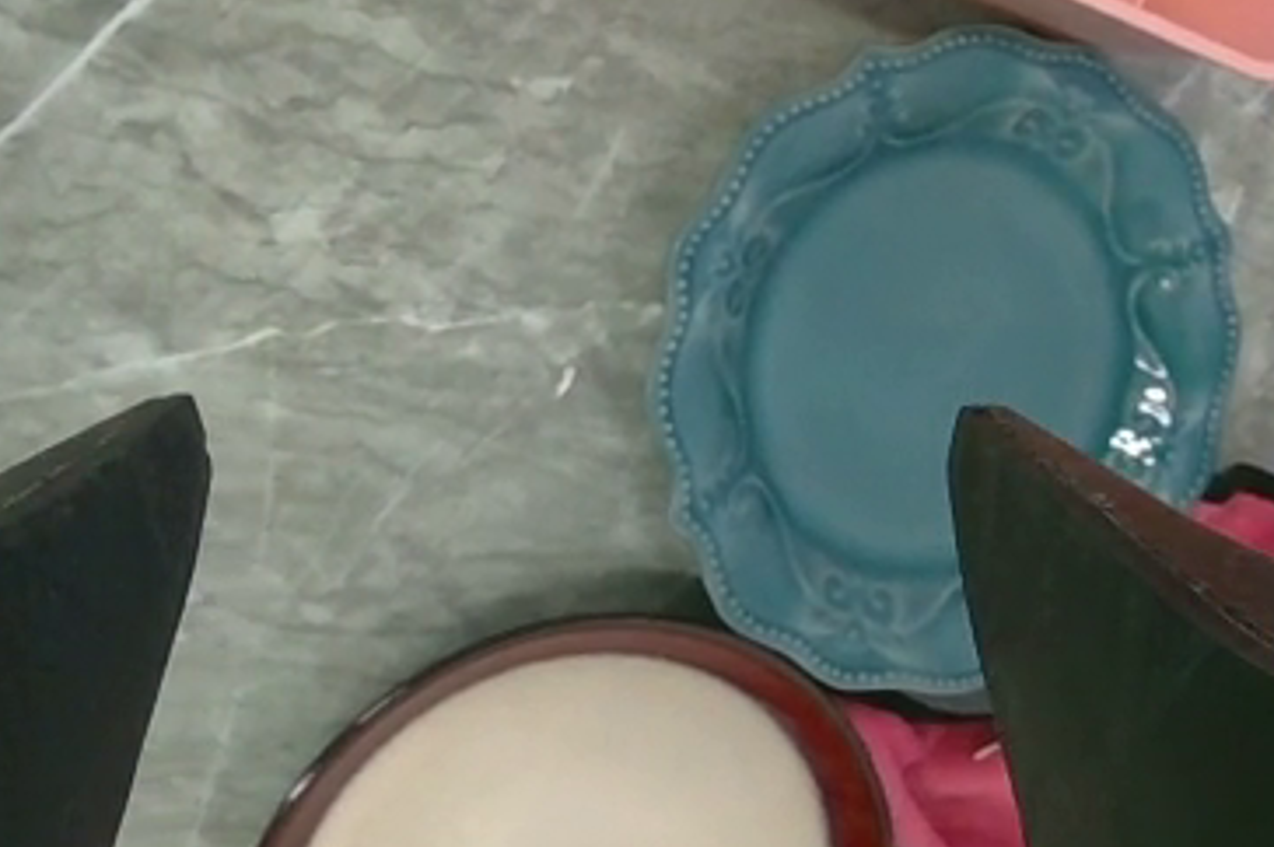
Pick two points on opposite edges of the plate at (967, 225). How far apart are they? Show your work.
True span ~ 20.1 cm
Edge pixels: (703, 562), (1177, 126)
Span in pixels = sqrt((1177 - 703)**2 + (562 - 126)**2) = 644 px
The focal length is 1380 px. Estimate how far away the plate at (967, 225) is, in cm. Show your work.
Distance = focal length * true span / span in pixels = 1380 * 20.1 / 644 = 43.1 cm
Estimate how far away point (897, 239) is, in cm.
42.0
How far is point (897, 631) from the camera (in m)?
0.43
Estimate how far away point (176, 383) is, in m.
0.37
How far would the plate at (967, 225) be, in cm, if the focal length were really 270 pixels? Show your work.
Distance = focal length * true span / span in pixels = 270 * 20.1 / 644 = 8.4 cm
